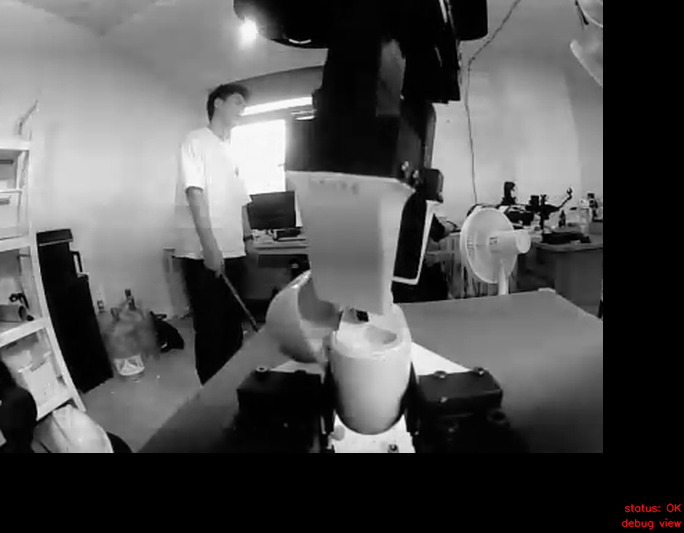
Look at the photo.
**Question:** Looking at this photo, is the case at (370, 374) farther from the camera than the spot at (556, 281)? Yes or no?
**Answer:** no

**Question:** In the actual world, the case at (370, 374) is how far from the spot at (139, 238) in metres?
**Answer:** 2.767m

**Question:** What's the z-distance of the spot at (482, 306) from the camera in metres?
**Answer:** 0.530m

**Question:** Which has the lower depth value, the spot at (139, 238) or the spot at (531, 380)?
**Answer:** the spot at (531, 380)

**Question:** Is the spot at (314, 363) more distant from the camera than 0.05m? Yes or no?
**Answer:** yes

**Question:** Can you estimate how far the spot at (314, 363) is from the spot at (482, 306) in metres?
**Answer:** 0.596m

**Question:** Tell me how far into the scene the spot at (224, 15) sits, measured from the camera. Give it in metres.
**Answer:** 1.973m

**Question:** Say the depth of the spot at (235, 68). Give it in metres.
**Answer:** 2.824m

